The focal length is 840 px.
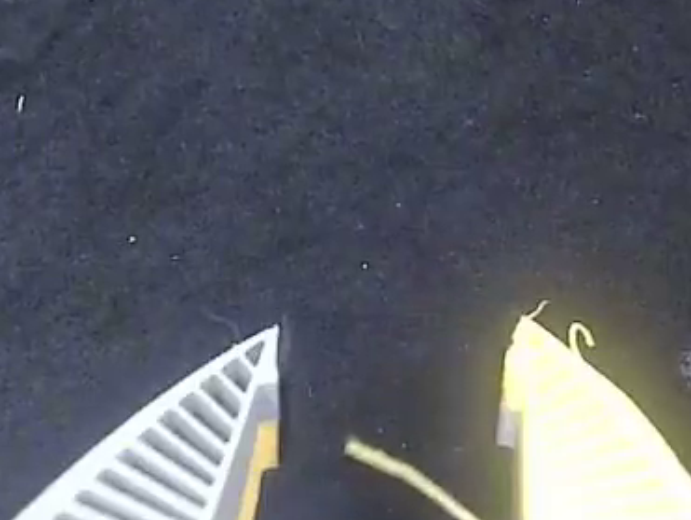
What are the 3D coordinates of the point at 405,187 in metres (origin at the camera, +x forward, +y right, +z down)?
(0.182, 0.013, -0.016)

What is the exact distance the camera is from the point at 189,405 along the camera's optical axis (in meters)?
0.112

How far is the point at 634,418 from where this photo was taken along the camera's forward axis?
0.107m

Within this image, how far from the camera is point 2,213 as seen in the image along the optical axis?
0.171 m

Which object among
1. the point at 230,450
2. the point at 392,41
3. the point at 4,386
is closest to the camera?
the point at 230,450

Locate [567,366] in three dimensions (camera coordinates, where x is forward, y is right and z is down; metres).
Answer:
(0.120, 0.032, 0.015)

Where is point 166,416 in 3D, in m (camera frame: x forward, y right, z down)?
(0.108, -0.022, 0.020)

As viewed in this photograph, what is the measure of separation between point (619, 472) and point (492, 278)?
0.085 meters

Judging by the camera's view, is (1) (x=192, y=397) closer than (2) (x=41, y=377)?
Yes

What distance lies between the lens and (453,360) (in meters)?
0.176

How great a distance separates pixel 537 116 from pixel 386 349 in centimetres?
6.3

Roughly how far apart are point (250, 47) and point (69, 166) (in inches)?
1.78

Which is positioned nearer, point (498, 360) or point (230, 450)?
point (230, 450)

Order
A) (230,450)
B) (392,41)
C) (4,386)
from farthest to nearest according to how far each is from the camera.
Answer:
(392,41) > (4,386) > (230,450)

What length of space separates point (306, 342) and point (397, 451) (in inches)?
1.14

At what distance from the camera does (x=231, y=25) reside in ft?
0.601

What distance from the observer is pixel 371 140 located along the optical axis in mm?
182

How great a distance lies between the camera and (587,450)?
102mm

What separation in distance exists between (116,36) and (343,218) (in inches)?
2.41

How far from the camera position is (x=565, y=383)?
11.7 centimetres

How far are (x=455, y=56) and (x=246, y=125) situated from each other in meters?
0.049

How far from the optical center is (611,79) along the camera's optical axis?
0.631 feet

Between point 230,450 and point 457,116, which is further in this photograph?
point 457,116
